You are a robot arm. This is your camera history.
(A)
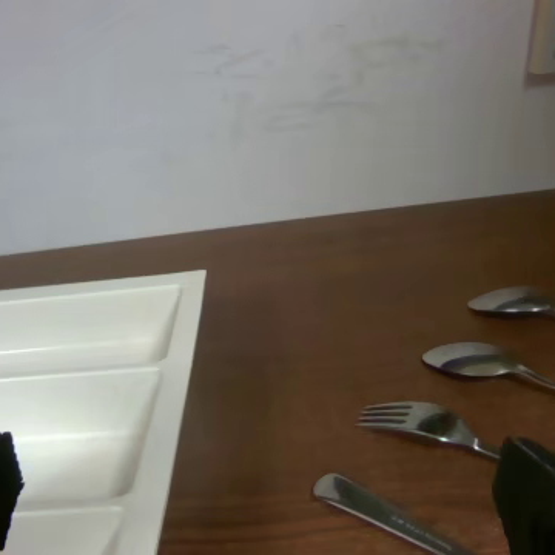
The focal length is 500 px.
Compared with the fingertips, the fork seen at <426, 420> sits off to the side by 11.0cm to the right.
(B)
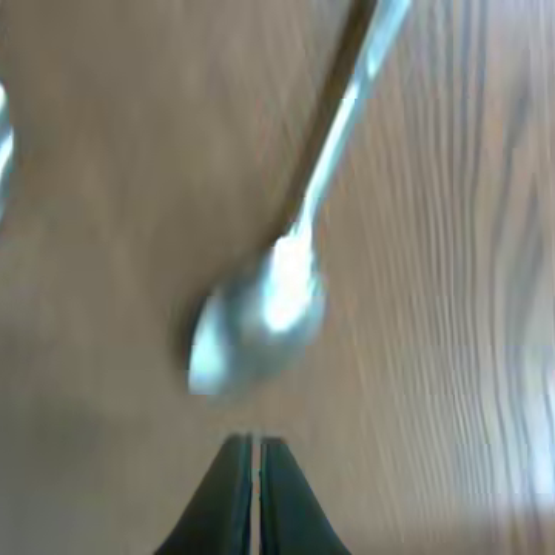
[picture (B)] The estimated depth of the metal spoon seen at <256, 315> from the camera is 17.2cm.
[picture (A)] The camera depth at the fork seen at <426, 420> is 31.6cm.
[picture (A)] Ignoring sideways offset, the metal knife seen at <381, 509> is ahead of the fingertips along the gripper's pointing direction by 12.0cm.
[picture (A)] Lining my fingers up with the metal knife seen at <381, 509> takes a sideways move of 6.9cm to the right.
